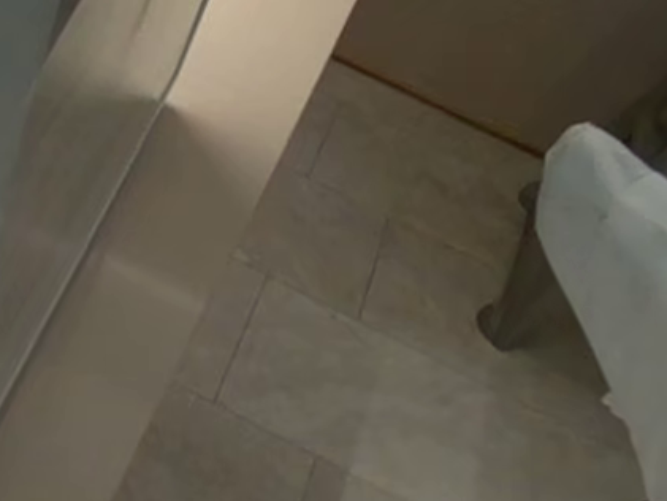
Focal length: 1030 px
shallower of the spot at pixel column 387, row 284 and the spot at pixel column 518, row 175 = The spot at pixel column 387, row 284.
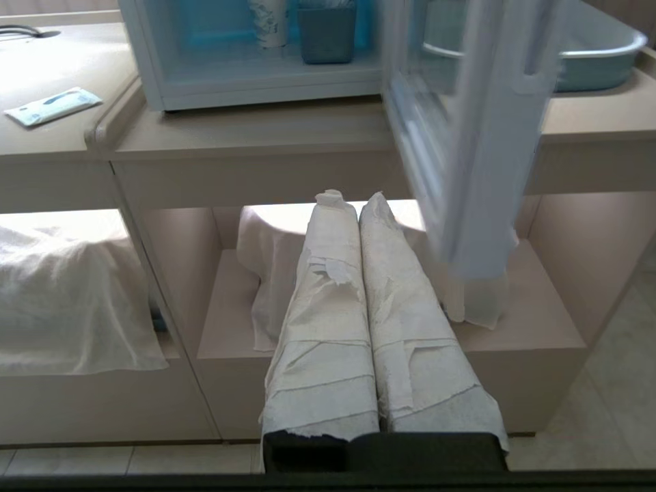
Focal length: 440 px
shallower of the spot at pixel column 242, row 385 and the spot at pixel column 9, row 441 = The spot at pixel column 242, row 385.
